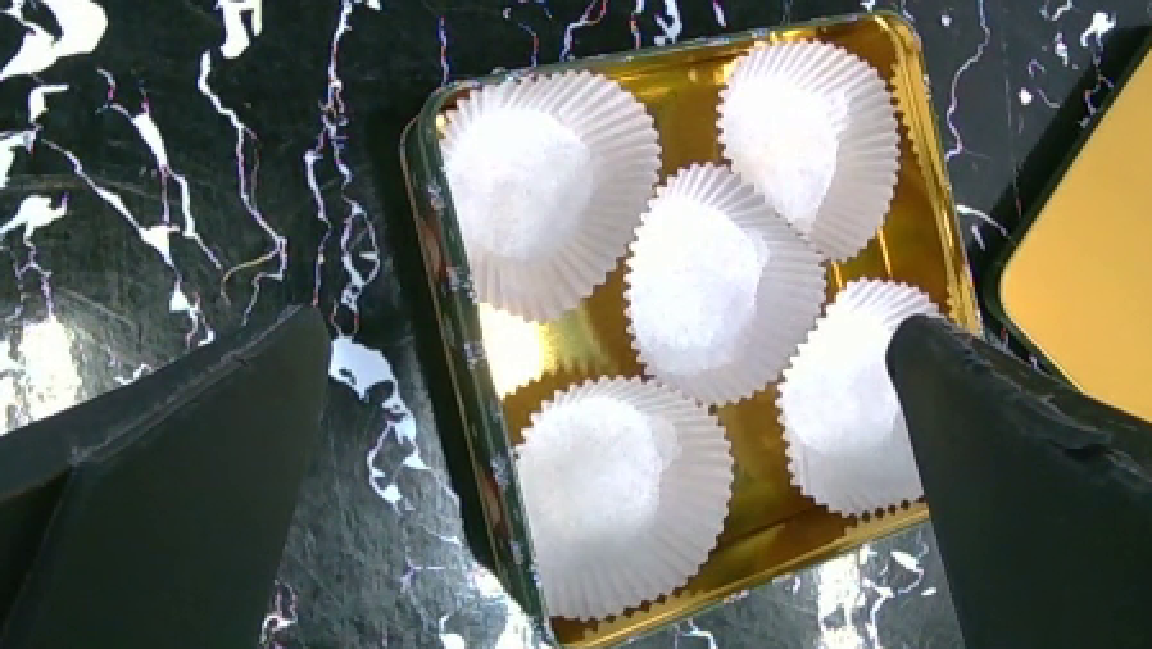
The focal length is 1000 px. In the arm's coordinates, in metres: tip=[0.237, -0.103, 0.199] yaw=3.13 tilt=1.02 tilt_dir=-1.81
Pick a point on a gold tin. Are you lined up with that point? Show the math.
Gold tin: pixel (686, 93)
Where the gripper would land if it went straight down: (420, 328)
Error right in the image ~ 0.079 m
Error up in the image ~ 0.078 m
Image right, in the arm's axes = (cos(yaw), sin(yaw)) = (cos(3.13), sin(3.13)) = (-1.000, 0.012)
Image up, in the arm's axes = (-sin(yaw), cos(yaw)) = (-0.012, -1.000)
Move = error right * image right + error up * image up = 0.079 * (-1.000, 0.012) + 0.078 * (-0.012, -1.000) = (-0.080, -0.077) m
Goal = tip + move = (0.237, -0.103) + (-0.080, -0.077) = (0.157, -0.180) m
Distance to move = sqrt((-0.080)**2 + (-0.077)**2) = 0.111 m
Lined up (within 0.02 m)? 0.111 >= 0.02, so no
